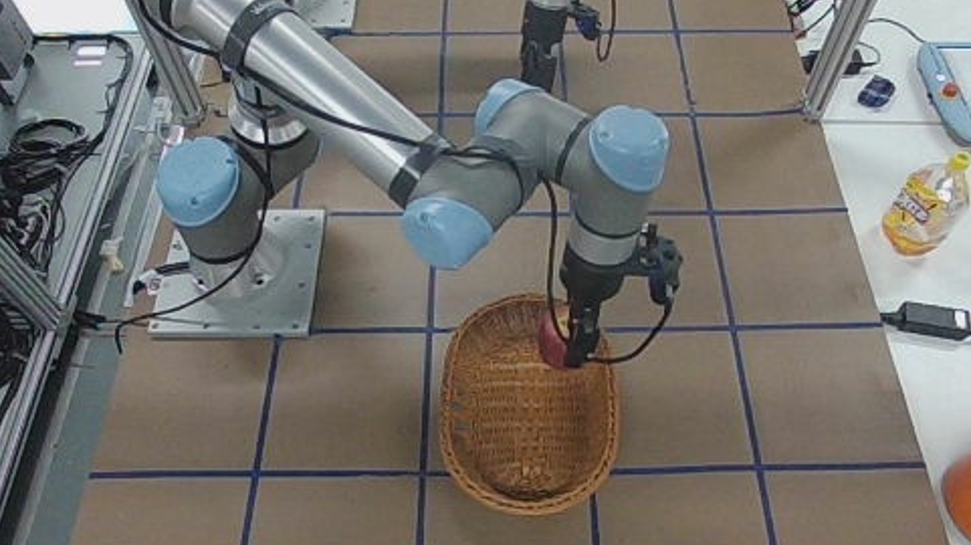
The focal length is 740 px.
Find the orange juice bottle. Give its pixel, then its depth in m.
(931, 200), 1.250 m
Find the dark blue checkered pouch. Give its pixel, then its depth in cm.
(875, 93), 151.8 cm
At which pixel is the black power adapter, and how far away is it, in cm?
(919, 317), 125.8 cm
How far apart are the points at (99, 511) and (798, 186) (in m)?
1.232
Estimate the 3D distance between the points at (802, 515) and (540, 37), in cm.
88.0
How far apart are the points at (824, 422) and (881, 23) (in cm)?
108.8
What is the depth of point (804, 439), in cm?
108.4
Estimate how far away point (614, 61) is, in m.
1.494
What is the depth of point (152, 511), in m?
1.032
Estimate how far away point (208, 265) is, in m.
1.154
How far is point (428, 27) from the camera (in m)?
1.549
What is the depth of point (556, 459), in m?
1.051
